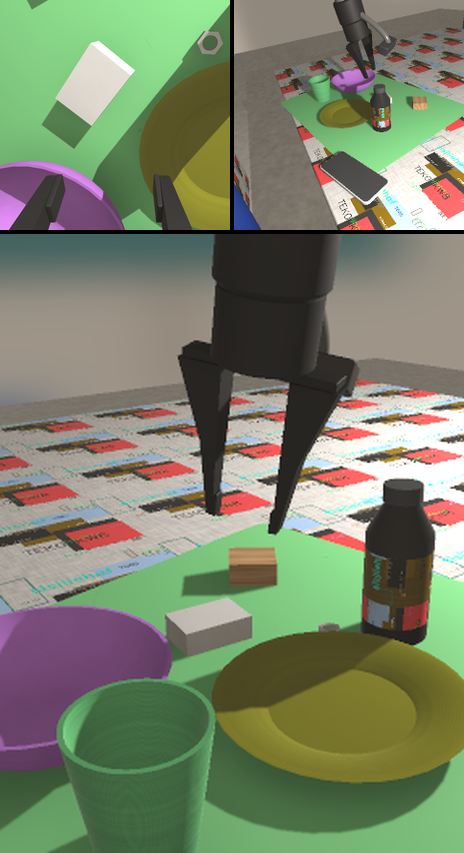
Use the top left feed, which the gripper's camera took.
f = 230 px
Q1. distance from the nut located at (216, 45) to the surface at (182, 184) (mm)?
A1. ~130 mm

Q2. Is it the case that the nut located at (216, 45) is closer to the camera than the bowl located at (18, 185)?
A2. yes

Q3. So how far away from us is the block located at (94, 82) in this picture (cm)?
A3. ~18.8 cm

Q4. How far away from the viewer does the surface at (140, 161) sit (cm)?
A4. ~21.2 cm

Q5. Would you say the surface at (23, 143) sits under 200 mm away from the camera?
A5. no

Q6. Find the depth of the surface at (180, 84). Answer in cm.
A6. ~17.7 cm

